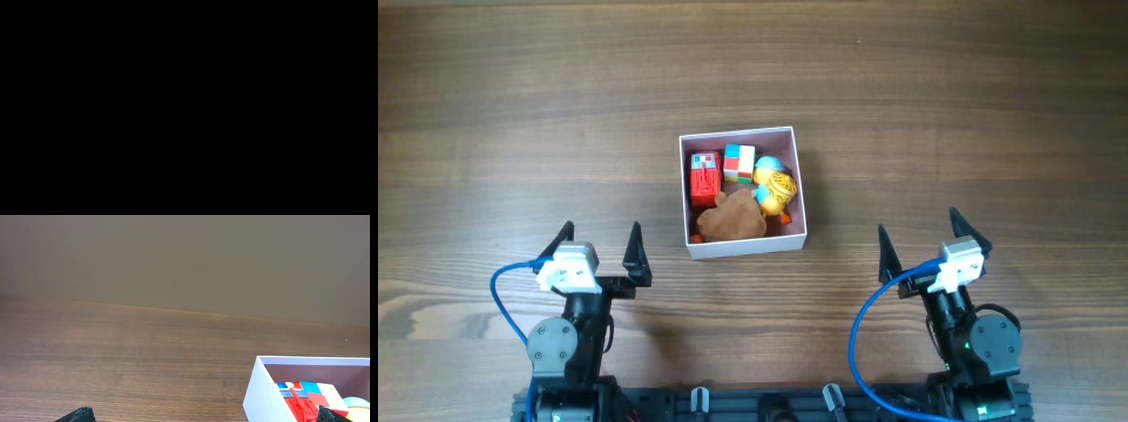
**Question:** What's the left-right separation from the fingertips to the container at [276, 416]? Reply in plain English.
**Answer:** Should be 7.6 cm right.

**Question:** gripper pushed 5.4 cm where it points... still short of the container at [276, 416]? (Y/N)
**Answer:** Y.

